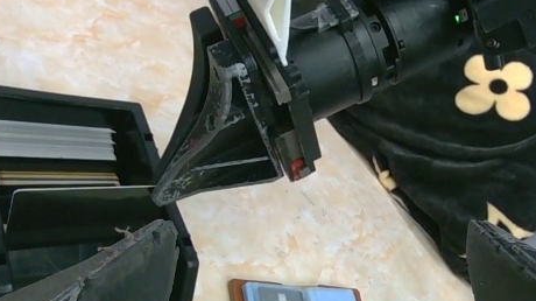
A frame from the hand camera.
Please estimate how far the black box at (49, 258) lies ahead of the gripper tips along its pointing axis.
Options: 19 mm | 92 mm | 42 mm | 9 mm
92 mm
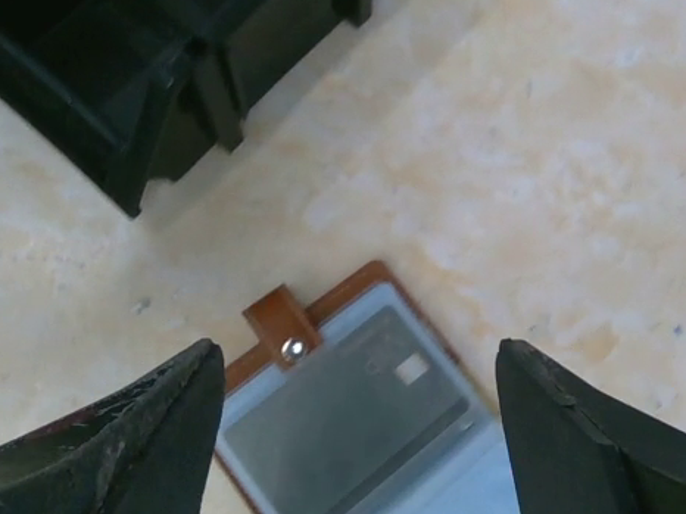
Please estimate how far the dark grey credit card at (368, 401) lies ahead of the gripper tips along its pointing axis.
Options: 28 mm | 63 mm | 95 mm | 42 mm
42 mm
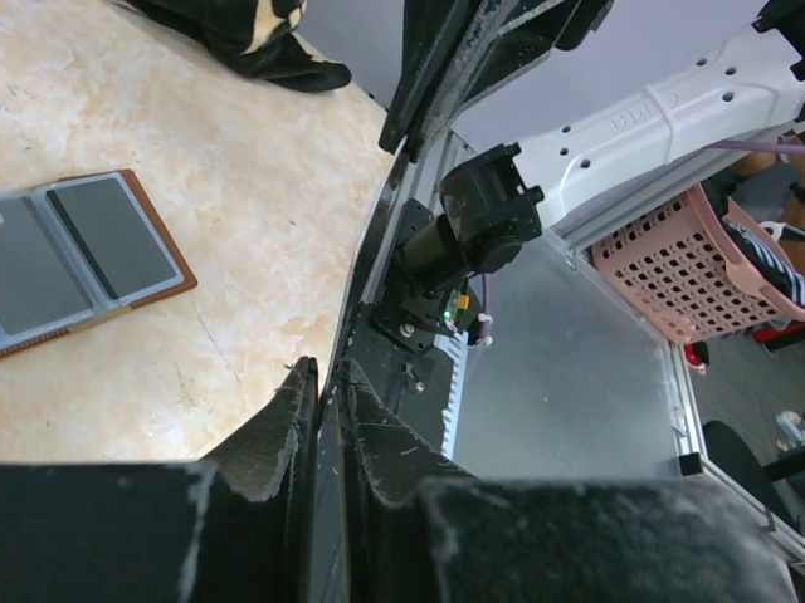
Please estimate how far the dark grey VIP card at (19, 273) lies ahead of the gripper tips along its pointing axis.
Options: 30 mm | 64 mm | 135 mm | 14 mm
135 mm
